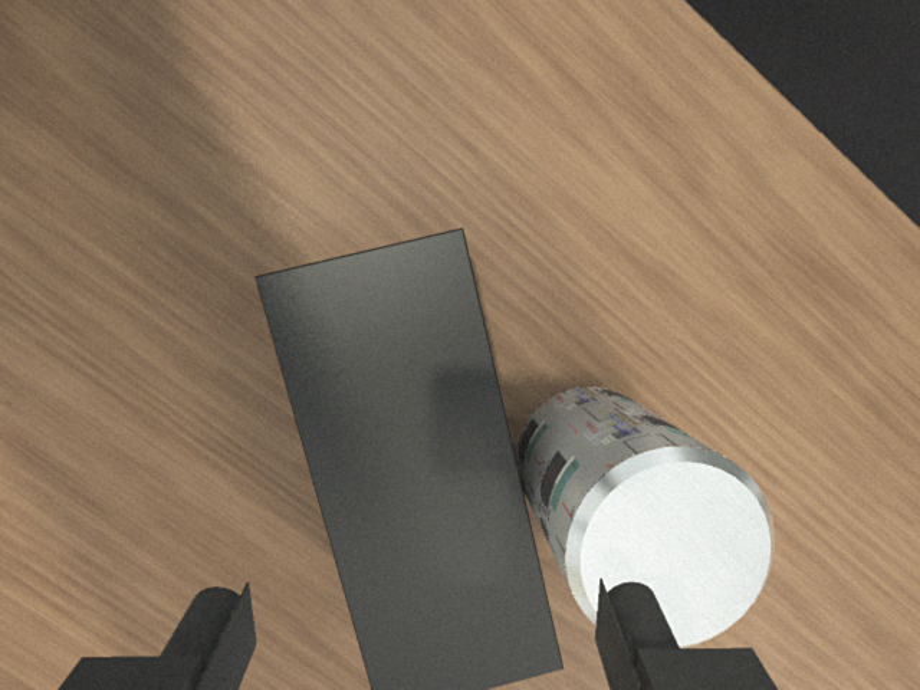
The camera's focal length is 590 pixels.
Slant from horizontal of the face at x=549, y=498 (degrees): 90
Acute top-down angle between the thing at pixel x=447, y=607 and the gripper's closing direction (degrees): 77
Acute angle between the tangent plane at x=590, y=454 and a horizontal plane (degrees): 90
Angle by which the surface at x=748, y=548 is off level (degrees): 0
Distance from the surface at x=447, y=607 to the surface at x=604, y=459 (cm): 9.4
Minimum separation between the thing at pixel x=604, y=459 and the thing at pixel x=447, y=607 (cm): 0.4
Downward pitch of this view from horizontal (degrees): 82
